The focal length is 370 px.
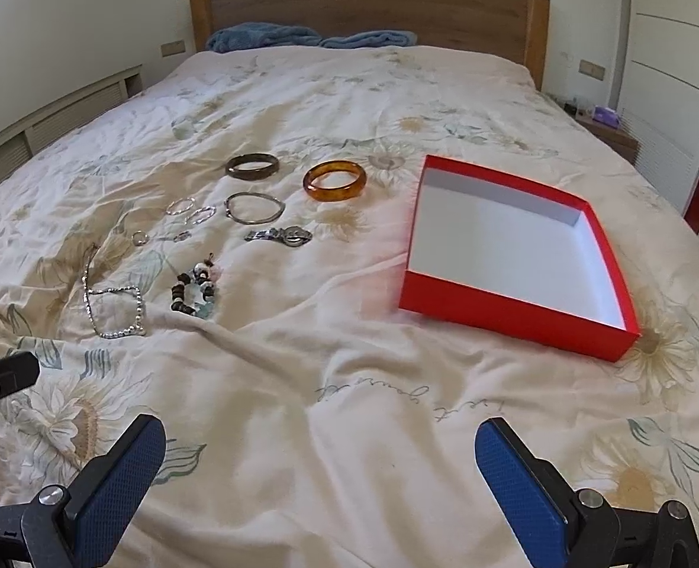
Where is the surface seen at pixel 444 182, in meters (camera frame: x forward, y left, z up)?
(0.399, -0.109, 0.117)

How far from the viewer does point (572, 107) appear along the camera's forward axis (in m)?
1.434

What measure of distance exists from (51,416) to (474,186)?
45.7 centimetres

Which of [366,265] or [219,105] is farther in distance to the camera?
[219,105]

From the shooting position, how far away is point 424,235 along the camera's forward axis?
34.6cm

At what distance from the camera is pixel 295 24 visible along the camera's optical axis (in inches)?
59.16

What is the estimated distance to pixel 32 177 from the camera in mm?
579

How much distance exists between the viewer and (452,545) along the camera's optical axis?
14.1cm

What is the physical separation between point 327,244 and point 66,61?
1.932 m

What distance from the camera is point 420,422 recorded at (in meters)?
0.203

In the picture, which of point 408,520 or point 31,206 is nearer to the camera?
point 408,520

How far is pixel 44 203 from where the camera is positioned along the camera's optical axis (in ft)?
1.462

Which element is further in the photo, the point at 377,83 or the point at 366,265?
the point at 377,83

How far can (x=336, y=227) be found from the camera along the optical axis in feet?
1.191

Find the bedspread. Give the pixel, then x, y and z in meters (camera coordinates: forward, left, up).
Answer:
[312, 502], at (0.165, 0.017, -0.113)

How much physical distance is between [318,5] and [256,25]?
33.7 cm

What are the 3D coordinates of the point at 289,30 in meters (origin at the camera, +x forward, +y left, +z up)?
(1.349, 0.244, 1.157)

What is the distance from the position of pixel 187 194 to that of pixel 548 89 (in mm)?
2012
